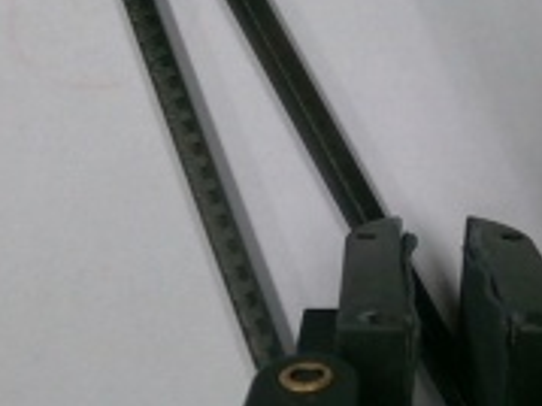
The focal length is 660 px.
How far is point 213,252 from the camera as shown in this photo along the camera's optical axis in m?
0.118

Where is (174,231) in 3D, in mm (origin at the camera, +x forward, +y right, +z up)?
(121, -17, -5)

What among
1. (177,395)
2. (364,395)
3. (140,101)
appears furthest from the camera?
(140,101)

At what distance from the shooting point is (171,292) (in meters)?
0.117

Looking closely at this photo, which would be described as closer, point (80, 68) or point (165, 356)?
point (165, 356)

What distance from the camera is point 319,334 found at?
79mm

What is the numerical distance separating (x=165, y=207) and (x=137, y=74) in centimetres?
2.9

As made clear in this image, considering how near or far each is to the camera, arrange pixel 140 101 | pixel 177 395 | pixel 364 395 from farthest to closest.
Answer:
pixel 140 101, pixel 177 395, pixel 364 395

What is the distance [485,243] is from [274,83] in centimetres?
5.9

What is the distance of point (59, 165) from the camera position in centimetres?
12.9

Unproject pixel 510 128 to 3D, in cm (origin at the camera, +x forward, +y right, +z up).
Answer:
(11.8, 4.4, 1.4)

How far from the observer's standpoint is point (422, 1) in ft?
0.427

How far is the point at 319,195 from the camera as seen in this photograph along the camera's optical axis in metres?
0.119

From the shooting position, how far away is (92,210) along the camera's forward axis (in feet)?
0.409

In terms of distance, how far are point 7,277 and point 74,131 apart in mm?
29

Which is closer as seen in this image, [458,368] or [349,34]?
[458,368]

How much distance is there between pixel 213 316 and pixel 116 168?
0.034 m

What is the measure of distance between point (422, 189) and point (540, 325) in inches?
2.11

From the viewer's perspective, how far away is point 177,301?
4.57 inches

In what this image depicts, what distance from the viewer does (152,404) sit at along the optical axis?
0.110 meters

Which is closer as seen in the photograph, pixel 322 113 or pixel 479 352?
pixel 479 352

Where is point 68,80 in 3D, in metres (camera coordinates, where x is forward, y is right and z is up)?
(0.136, -0.039, 0.024)

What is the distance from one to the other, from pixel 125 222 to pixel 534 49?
83 mm
